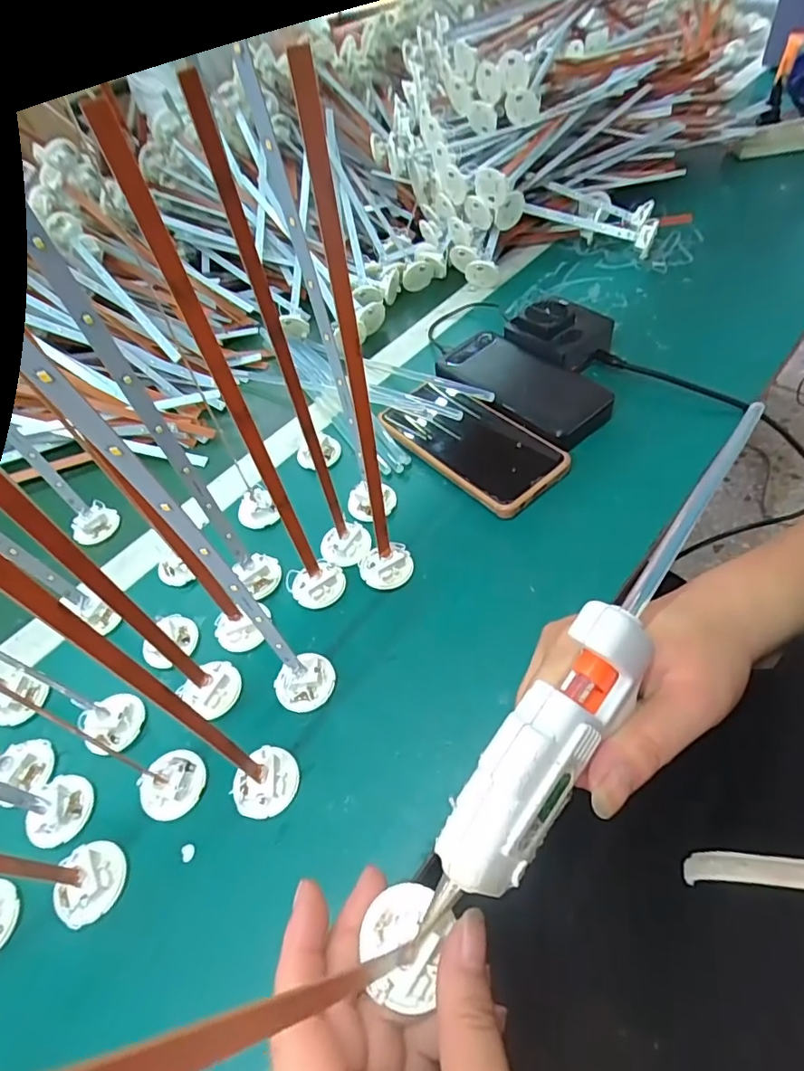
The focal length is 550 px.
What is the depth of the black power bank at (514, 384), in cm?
49.9
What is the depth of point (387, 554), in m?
0.28
